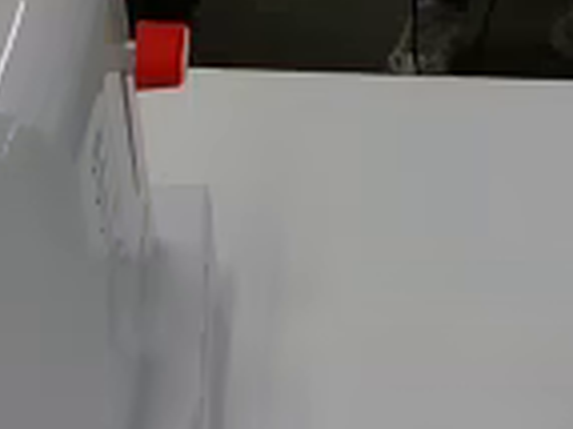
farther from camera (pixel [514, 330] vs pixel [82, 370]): pixel [514, 330]
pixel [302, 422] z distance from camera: 587 mm
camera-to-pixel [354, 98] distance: 774 mm
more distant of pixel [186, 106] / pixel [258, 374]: pixel [186, 106]
